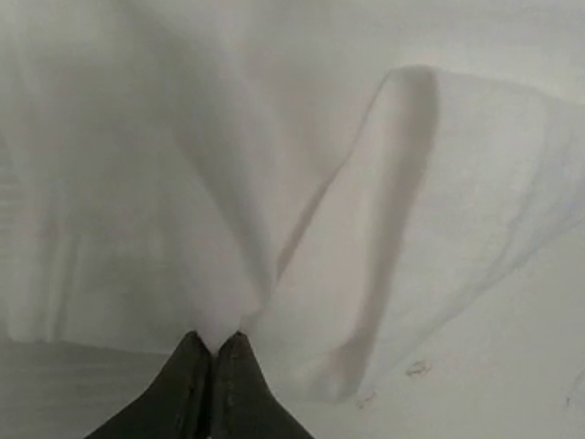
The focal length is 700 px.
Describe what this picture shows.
A dark two-fingered gripper appears to pinch a folded piece of thin white fabric lying over a pale surface with a few small brownish marks.

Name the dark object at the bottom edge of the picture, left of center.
gripper jaws

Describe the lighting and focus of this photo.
The photo is dimly lit and soft, with slightly blurry detail.

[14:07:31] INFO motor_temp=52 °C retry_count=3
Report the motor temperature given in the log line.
52 °C

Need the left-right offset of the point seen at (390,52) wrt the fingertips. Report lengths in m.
0.035 right

